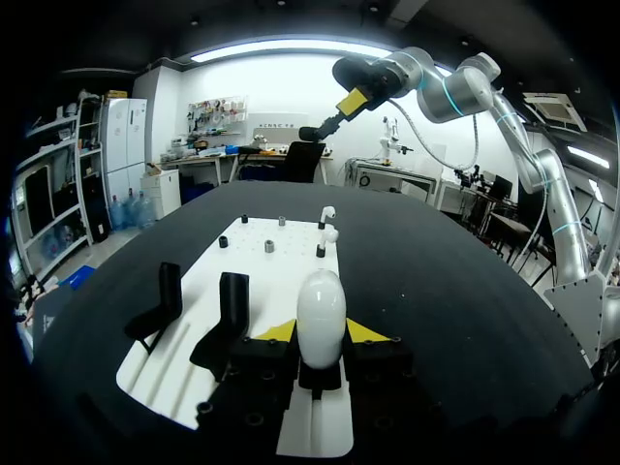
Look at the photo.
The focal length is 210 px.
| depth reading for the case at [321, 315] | 82mm |
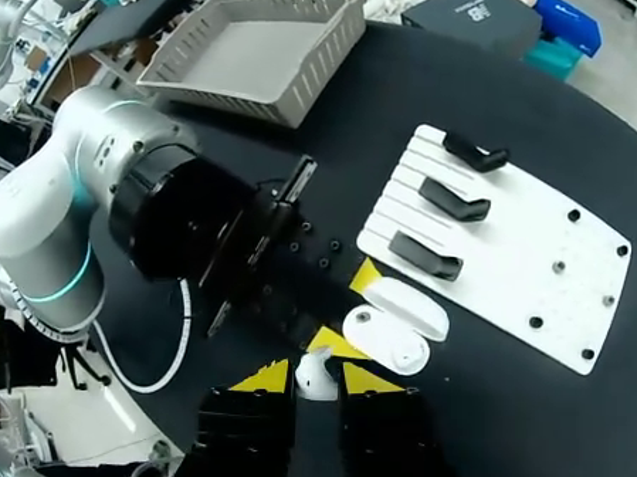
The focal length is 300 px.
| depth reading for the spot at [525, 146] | 273mm |
